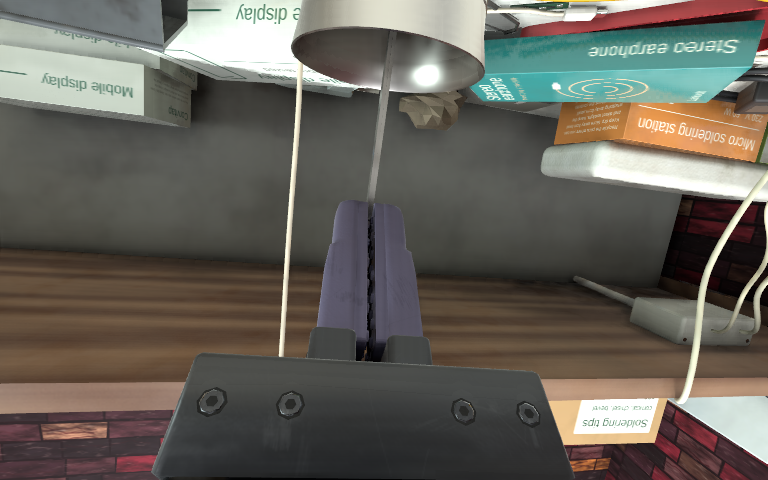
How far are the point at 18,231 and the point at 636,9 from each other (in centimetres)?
67.7

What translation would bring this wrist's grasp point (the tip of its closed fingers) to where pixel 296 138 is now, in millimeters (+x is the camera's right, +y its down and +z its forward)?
(-47, -53, 81)

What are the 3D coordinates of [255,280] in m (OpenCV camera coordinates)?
(-0.161, 0.051, 0.440)

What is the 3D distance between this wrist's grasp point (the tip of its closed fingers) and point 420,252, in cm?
43.7

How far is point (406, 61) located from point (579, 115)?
1.118ft

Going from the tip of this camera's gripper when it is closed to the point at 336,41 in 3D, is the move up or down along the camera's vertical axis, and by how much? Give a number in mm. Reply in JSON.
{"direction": "up", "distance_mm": 66}

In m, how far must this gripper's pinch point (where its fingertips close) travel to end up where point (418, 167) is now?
0.420

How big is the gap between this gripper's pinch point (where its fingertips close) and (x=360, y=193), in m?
0.399

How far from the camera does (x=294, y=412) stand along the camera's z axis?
6.0cm

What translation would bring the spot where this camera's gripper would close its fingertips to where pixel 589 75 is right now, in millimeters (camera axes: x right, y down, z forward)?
(153, -110, 122)

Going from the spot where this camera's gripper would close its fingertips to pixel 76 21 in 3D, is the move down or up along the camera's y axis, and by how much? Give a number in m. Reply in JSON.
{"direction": "up", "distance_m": 0.070}

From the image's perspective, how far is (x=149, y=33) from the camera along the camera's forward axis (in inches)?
5.18

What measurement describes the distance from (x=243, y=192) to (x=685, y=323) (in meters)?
0.563

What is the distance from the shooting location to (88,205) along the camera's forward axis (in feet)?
1.497

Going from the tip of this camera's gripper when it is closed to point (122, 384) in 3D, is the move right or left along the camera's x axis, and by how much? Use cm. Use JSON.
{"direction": "left", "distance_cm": 15.9}

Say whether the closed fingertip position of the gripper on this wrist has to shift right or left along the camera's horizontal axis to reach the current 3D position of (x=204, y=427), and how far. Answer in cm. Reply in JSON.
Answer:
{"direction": "left", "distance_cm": 2.3}

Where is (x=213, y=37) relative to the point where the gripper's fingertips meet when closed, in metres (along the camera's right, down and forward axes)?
(-0.116, -0.137, 0.121)

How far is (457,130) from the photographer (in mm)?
534

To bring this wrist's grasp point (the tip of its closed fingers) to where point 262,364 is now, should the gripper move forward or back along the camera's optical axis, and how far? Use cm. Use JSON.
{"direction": "back", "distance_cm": 6.5}

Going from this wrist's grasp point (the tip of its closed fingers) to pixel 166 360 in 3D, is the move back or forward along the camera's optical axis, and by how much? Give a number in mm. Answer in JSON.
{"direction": "forward", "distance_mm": 121}
